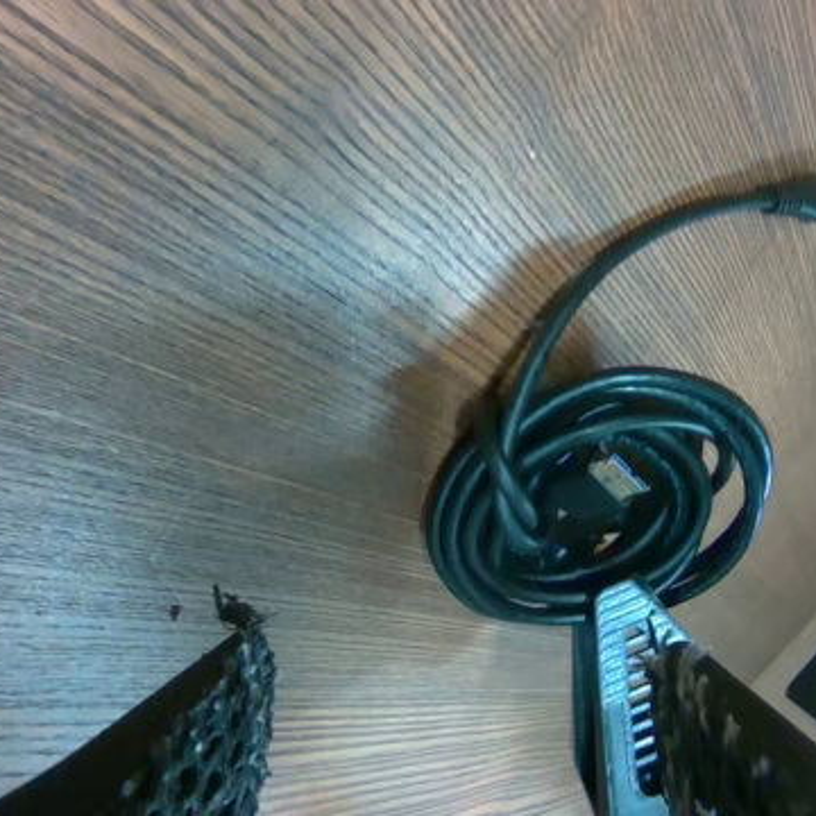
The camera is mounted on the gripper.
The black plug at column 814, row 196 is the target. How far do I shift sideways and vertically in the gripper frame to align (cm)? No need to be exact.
12 centimeters right; 3 centimeters up.
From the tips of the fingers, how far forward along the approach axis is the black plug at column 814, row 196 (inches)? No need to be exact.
Approx. 7 inches.
